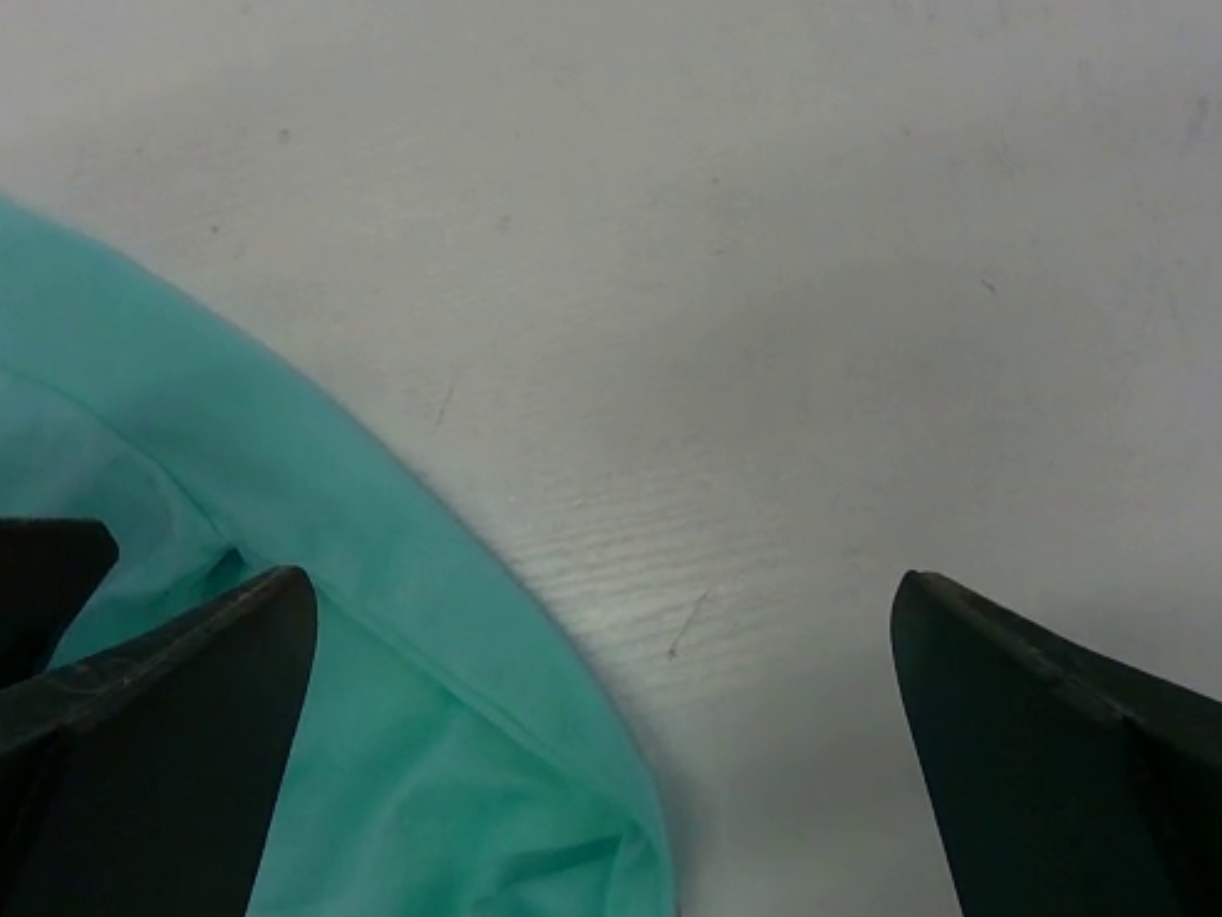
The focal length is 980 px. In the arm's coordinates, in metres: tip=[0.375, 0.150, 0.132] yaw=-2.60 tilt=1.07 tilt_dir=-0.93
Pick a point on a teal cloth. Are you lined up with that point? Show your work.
Teal cloth: pixel (467, 881)
Spot straight below the gripper: (666, 609)
Gap right in the picture ≈ -0.055 m
Gap up in the picture ≈ -0.073 m
Picture right, in the arm's axes = (cos(yaw), sin(yaw)) = (cos(-2.60), sin(-2.60)) = (-0.857, -0.516)
Picture up, in the arm's axes = (-sin(yaw), cos(yaw)) = (0.516, -0.857)
Move = gap right * picture right + gap up * picture up = -0.055 * (-0.857, -0.516) + (-0.073) * (0.516, -0.857) = (0.009, 0.091) m
New position = tip + move = (0.375, 0.150) + (0.009, 0.091) = (0.384, 0.241) m
Length of the move = sqrt(0.009^2 + 0.091^2) = 0.091 m
Lined up (within 0.02 m)? 0.091 >= 0.02, so no
